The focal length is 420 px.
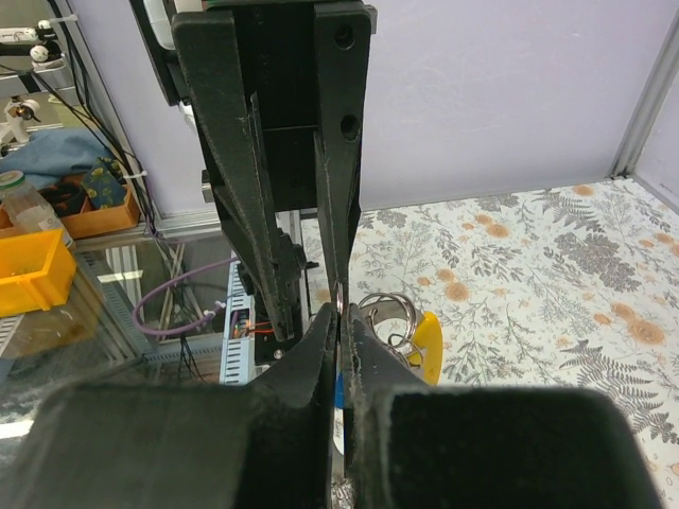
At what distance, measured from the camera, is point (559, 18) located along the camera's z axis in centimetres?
70.3

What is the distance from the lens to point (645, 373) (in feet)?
1.745

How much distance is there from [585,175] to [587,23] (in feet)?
1.087

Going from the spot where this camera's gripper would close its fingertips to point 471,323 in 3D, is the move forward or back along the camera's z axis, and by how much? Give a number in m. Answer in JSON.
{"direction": "forward", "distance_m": 0.459}

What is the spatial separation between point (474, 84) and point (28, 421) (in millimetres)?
870

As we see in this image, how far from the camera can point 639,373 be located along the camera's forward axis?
1.747ft

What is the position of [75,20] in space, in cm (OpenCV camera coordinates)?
(-39.1, -34.9, 60.0)

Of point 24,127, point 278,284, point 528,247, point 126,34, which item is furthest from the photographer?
point 24,127

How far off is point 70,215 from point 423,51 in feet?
2.336

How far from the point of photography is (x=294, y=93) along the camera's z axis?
17.4cm

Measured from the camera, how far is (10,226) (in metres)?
0.768

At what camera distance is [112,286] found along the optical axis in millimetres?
715

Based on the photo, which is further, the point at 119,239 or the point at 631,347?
the point at 119,239

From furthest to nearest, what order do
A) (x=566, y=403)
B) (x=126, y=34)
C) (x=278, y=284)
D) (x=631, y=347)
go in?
(x=126, y=34)
(x=631, y=347)
(x=278, y=284)
(x=566, y=403)

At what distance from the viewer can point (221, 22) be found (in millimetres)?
140

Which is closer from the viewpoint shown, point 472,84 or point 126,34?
point 126,34

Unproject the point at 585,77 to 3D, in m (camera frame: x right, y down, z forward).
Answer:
(0.458, -0.344, 0.778)

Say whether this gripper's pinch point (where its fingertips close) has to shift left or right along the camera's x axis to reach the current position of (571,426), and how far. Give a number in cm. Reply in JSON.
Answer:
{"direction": "right", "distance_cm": 1.8}

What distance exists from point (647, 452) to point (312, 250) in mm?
544

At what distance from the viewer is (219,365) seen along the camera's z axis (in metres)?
0.583

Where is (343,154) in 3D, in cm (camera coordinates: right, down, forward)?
(0.0, -4.2, 16.4)

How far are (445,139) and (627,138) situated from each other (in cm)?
40.4

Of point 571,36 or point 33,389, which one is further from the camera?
point 571,36

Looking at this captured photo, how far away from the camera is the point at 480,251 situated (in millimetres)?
724

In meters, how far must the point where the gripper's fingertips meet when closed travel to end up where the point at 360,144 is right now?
0.069

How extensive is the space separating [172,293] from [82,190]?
33.3 centimetres

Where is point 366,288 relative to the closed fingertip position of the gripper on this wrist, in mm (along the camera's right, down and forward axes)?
(38, 29, 525)
